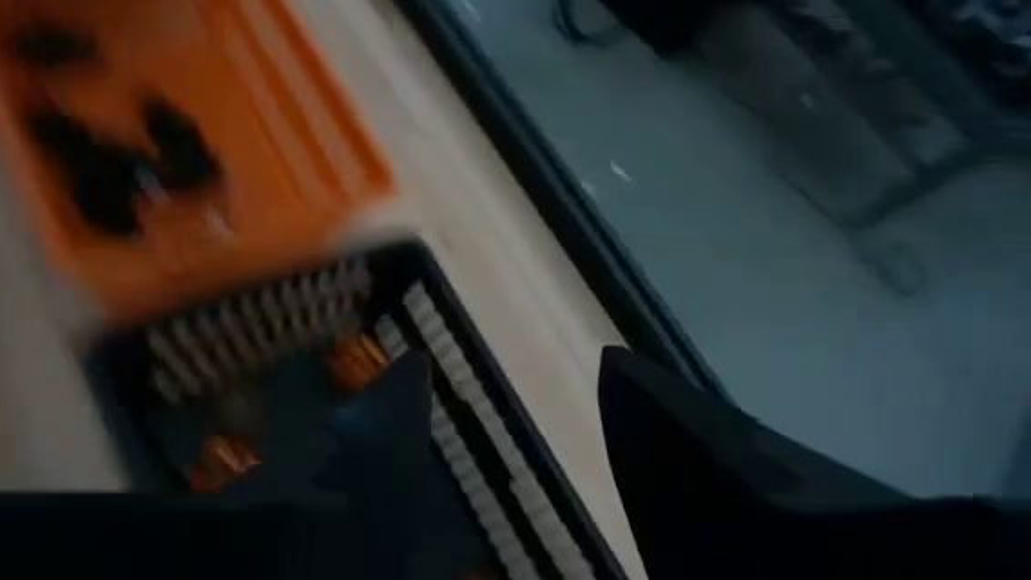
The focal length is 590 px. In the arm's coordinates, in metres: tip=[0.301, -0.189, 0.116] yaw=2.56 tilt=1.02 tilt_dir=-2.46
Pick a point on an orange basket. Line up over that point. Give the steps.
Orange basket: pixel (183, 13)
Going straight down, the gripper lands at: (321, 509)
Gap right in the image: about -0.098 m
Gap up in the image: about 0.206 m
Image right, in the arm's axes = (cos(yaw), sin(yaw)) = (cos(2.56), sin(2.56)) = (-0.836, 0.549)
Image up, in the arm's axes = (-sin(yaw), cos(yaw)) = (-0.549, -0.836)
Move = gap right * image right + gap up * image up = -0.098 * (-0.836, 0.549) + 0.206 * (-0.549, -0.836) = (-0.031, -0.226) m
Goal = tip + move = (0.301, -0.189) + (-0.031, -0.226) = (0.270, -0.415) m
Distance to move = sqrt((-0.031)^2 + (-0.226)^2) = 0.228 m
Lined up to begin with (within 0.02 m)? 0.228 >= 0.02, so no
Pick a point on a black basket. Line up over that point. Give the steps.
Black basket: pixel (381, 292)
Going straight down, the gripper lands at: (321, 509)
Gap right in the image: about 0.005 m
Gap up in the image: about 0.074 m
Image right, in the arm's axes = (cos(yaw), sin(yaw)) = (cos(2.56), sin(2.56)) = (-0.836, 0.549)
Image up, in the arm's axes = (-sin(yaw), cos(yaw)) = (-0.549, -0.836)
Move = gap right * image right + gap up * image up = 0.005 * (-0.836, 0.549) + 0.074 * (-0.549, -0.836) = (-0.045, -0.059) m
Goal = tip + move = (0.301, -0.189) + (-0.045, -0.059) = (0.256, -0.248) m
Distance to move = sqrt((-0.045)^2 + (-0.059)^2) = 0.074 m
Lined up to begin with (within 0.02 m)? 0.074 >= 0.02, so no
